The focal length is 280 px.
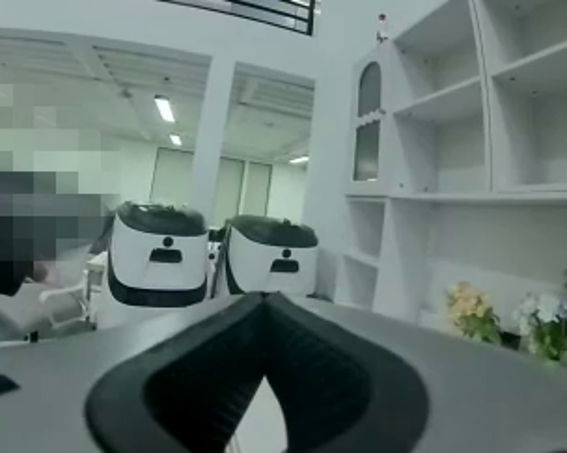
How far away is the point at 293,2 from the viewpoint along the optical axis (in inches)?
91.92

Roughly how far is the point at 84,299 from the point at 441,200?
1898mm

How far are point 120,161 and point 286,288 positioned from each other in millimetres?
5428

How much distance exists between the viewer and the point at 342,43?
73.11 inches

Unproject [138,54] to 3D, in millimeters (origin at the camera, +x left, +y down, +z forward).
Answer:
(1596, -1810, 2454)

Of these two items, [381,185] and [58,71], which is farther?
[58,71]

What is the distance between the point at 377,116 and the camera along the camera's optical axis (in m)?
1.055

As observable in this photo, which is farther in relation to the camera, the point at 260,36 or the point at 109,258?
the point at 260,36

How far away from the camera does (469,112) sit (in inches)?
33.81

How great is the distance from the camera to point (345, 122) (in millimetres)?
1778

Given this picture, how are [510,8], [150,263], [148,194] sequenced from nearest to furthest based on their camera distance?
1. [510,8]
2. [150,263]
3. [148,194]

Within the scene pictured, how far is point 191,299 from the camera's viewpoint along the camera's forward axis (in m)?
1.549

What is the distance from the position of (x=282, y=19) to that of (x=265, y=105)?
123.9 centimetres

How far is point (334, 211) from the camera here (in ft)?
6.181

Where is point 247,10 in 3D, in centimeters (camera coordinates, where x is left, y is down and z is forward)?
(34.9, -213.8, 225.5)

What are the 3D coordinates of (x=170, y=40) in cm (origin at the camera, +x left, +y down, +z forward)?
(98.1, -156.9, 195.1)

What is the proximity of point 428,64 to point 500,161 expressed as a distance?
66.5 centimetres

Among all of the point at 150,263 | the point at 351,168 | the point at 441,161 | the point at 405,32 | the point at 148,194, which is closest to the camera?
the point at 405,32

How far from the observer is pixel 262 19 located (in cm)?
231.6

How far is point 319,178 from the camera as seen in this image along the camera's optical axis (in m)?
2.138

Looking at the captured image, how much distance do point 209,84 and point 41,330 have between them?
2109mm

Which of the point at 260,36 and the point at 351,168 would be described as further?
the point at 260,36

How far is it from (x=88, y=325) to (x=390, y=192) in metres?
1.897
